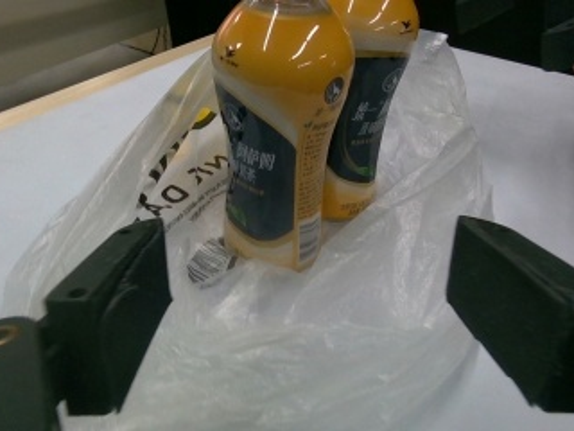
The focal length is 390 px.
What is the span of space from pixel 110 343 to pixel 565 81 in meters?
0.579

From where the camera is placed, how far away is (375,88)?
8.08 inches

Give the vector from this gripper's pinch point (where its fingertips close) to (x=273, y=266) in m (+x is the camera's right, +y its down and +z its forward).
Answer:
(-0.013, 0.021, 0.102)

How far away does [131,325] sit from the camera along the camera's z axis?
0.248ft

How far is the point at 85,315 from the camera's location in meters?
0.063

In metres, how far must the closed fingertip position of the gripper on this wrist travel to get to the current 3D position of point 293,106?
0.065

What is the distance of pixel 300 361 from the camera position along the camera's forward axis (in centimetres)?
19.3

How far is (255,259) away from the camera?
8.45 inches

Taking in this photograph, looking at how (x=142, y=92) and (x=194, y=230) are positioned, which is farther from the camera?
(x=142, y=92)

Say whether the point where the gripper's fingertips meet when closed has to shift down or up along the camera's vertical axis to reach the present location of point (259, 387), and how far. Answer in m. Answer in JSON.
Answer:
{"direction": "down", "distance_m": 0.073}

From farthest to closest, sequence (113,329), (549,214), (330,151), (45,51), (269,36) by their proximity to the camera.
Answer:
(45,51) > (549,214) > (330,151) > (269,36) > (113,329)

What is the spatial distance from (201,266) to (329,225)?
0.285 ft

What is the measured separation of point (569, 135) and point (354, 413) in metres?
0.355

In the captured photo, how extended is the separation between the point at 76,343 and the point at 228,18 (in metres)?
0.136

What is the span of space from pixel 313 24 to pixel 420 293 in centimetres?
16.0

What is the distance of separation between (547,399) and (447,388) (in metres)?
0.135

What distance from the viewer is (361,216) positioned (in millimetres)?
265

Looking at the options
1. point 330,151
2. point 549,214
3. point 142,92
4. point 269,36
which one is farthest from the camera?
point 142,92

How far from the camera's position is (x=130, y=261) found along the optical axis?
0.078m

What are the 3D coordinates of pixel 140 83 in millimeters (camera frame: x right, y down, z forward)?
(-154, -138, 401)

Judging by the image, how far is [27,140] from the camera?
12.39 inches

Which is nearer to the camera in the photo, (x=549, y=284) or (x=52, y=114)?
(x=549, y=284)

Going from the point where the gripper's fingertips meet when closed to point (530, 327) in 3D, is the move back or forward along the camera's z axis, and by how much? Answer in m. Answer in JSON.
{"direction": "back", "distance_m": 0.040}

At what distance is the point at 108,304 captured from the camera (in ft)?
0.223

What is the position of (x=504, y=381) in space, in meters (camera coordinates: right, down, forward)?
(0.108, 0.083, 0.197)

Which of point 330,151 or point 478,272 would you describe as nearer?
point 478,272

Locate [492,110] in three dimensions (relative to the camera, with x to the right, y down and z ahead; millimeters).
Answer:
(211, -108, 407)
